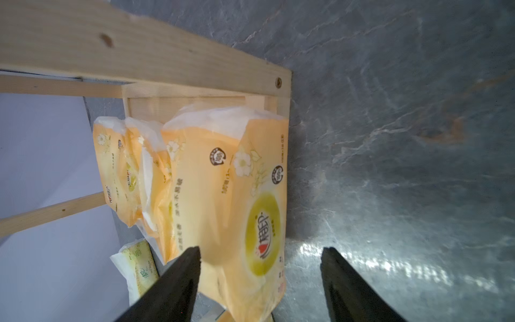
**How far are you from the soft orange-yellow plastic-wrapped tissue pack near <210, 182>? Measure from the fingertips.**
4.6 centimeters

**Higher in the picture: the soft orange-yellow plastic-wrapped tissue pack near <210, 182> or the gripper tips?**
the soft orange-yellow plastic-wrapped tissue pack near <210, 182>

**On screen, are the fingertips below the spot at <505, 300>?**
no

